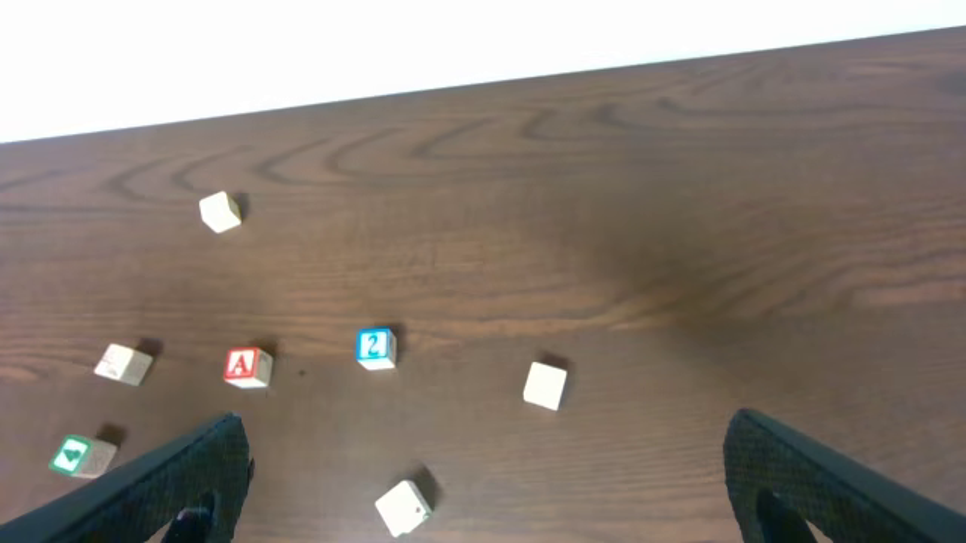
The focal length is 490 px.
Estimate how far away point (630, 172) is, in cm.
54.9
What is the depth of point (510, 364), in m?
0.462
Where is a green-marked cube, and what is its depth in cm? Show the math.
Pixel: (82, 459)
Edges: (78, 476), (87, 438)
Apparent size = √((87 − 78)² + (476 − 438)²) = 39 px
Actual size ≈ 3.3 cm
Distance = focal length × actual size ÷ apparent size = 490 × 3.3 ÷ 39 = 41.5 cm
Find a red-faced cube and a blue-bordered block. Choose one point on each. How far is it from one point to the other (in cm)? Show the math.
Red-faced cube: pixel (249, 361), depth ≈ 45.8 cm
Blue-bordered block: pixel (373, 340), depth ≈ 45.3 cm
Difference in the image plane ≈ 11.9 cm
Depth difference = 45.8 − 45.3 = 0.5 cm
Distance = √(difference in the image plane² + depth difference²) = √(11.9² + 0.5²) = 11.9 cm
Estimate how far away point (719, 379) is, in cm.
43.6
